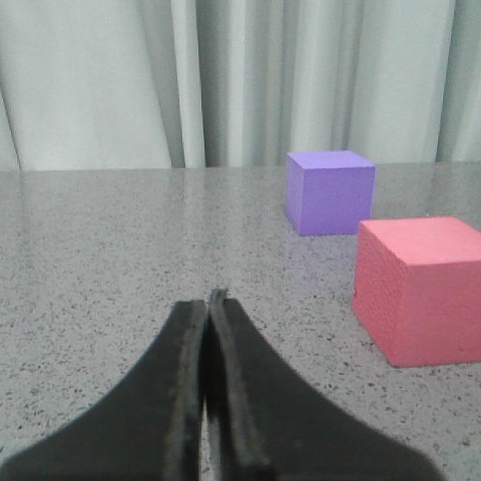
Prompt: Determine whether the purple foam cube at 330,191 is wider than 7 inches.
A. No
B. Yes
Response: A

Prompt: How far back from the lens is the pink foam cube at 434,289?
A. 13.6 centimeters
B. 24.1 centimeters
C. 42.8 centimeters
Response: B

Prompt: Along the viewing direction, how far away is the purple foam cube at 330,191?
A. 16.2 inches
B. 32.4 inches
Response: A

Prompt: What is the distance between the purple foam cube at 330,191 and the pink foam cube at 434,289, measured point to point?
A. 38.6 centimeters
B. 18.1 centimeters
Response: B

